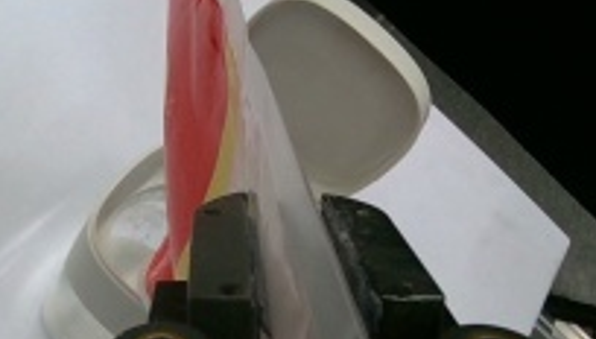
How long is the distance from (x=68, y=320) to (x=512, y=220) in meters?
0.338

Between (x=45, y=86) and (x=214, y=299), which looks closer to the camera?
(x=214, y=299)

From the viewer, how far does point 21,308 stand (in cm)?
28.6

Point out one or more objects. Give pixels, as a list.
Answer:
- red-and-clear plastic food pouch (217, 138)

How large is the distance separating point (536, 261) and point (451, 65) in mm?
897

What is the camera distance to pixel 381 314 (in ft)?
0.273

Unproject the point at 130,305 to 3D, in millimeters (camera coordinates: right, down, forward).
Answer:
(-59, 47, 214)

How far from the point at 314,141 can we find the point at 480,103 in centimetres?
116.3

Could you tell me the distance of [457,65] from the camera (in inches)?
52.07

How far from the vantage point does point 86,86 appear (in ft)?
1.199

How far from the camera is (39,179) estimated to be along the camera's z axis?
0.322m

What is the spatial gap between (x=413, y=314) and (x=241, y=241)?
28mm

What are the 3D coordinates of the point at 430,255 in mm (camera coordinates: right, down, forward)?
(88, 58, 433)

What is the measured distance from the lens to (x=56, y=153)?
33.5 cm

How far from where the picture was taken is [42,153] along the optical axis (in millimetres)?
331

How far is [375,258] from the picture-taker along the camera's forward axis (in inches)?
3.68

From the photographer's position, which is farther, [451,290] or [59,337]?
[451,290]

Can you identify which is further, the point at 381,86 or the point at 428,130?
the point at 428,130
